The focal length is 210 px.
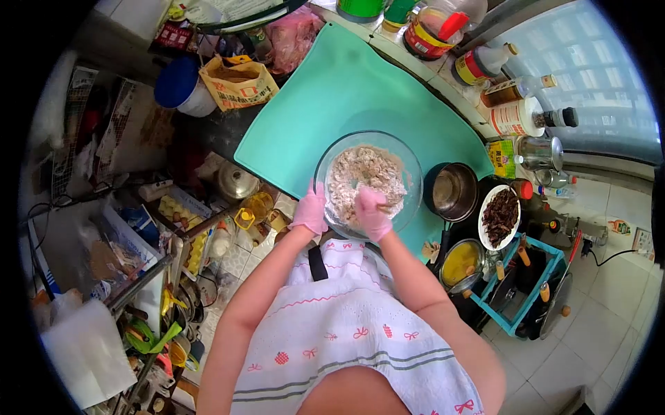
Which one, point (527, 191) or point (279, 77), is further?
point (527, 191)

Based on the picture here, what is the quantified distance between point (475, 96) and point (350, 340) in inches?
25.77

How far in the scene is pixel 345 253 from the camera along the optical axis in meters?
0.48

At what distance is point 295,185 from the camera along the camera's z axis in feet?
1.97

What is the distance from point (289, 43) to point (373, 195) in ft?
1.42

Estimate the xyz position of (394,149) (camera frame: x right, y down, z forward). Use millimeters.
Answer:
(128, -169, 519)

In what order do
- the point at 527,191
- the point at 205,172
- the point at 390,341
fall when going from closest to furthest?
the point at 390,341
the point at 527,191
the point at 205,172

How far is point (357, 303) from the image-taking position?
27.3 centimetres

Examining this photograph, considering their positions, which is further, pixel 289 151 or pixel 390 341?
pixel 289 151

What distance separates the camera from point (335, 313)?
0.26 m

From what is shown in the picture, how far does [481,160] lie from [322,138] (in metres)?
0.50

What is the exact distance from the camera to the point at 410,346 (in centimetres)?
21.4

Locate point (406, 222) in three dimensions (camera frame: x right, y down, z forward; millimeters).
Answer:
(161, 18, 546)

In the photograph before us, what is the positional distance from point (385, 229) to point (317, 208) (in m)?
0.15

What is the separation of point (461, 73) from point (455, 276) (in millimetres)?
661

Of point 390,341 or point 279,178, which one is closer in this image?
point 390,341

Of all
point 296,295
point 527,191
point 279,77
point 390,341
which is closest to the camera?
point 390,341

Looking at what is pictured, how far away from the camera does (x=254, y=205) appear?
127.6 cm

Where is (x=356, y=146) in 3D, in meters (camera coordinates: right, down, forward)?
(0.031, -0.179, 0.531)

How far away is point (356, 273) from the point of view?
43.9 centimetres

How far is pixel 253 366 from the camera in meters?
0.20

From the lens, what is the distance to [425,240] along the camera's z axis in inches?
26.19

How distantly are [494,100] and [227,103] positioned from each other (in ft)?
2.48
